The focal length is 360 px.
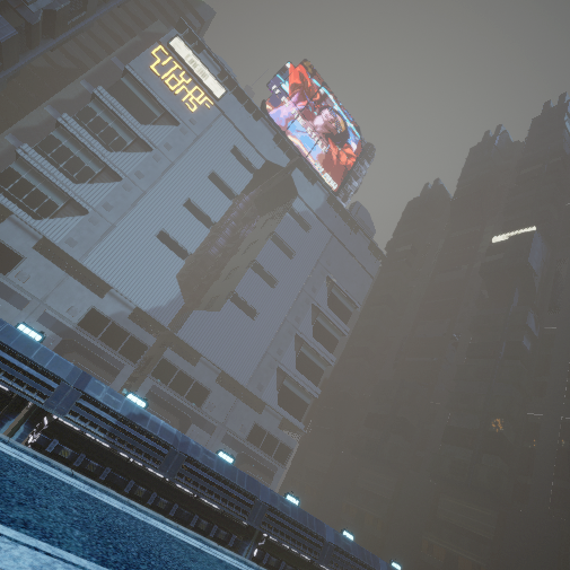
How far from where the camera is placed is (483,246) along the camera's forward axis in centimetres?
6553

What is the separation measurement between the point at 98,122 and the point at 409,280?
58740 mm

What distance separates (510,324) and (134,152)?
51.8 metres

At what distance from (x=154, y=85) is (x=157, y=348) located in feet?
114

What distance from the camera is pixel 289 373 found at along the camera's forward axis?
53.2 m

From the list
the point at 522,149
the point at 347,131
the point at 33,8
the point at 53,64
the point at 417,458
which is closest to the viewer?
the point at 33,8

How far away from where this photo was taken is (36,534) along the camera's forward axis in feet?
10.9

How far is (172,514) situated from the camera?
17.2 m

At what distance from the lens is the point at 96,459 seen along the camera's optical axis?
16284 mm

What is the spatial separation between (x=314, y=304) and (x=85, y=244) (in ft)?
110

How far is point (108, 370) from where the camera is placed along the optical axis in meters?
39.0

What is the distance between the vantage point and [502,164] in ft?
256

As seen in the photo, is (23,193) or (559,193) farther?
(559,193)

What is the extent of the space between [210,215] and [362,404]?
38.6 meters

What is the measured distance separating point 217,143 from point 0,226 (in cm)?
2918

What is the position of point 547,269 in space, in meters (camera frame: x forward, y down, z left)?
(52.36, -2.09, -36.56)

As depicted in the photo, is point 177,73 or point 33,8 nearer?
point 33,8

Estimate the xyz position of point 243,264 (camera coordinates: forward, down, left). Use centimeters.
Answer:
(5563, -305, 654)

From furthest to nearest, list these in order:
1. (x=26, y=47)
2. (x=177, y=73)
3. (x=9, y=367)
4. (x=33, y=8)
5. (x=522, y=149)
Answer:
(x=522, y=149) > (x=177, y=73) > (x=26, y=47) > (x=33, y=8) > (x=9, y=367)

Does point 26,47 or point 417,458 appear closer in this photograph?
point 26,47

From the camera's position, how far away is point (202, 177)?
50.2 metres

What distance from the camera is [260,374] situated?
50228mm

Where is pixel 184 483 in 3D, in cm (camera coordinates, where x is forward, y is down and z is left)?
(1809, 1035, 525)
